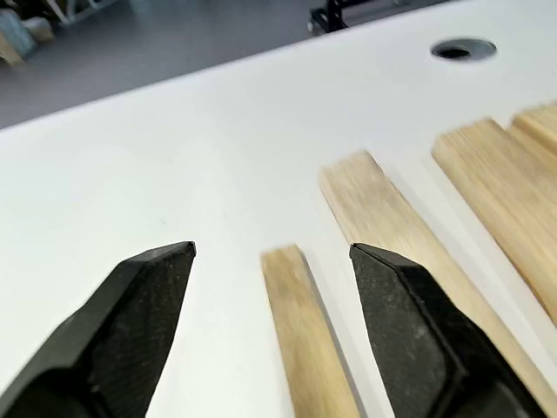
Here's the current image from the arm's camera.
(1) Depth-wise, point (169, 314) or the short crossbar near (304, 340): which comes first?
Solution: Point (169, 314), by the look of it.
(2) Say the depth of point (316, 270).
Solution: The camera is 15.4 cm from point (316, 270).
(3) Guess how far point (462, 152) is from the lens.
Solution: Roughly 16.1 cm.
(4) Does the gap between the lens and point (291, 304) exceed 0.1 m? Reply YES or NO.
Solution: YES
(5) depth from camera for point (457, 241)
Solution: 14.6 cm from the camera.
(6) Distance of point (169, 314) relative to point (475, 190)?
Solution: 16.4 cm or so.
